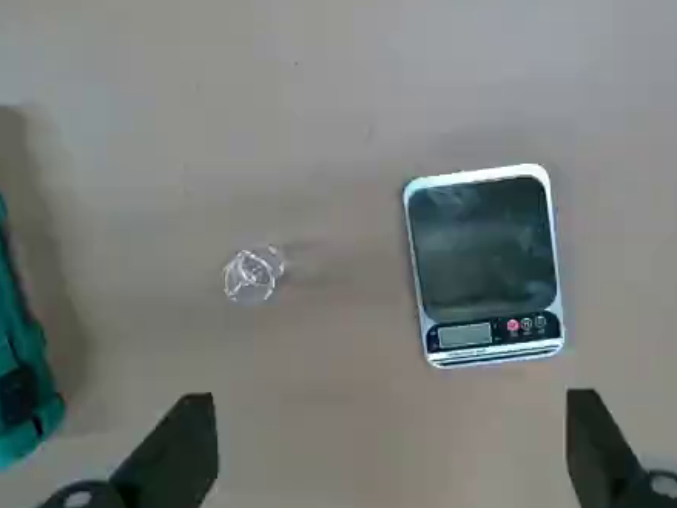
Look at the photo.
- Report the distance the scale @ (485, 250) lies ahead of the fingertips along the gripper's heading.
Options: 17.2 in | 10.2 in
- 17.2 in
- In this picture, the scale @ (485, 250) is left of the gripper or right?
Options: right | left
- right
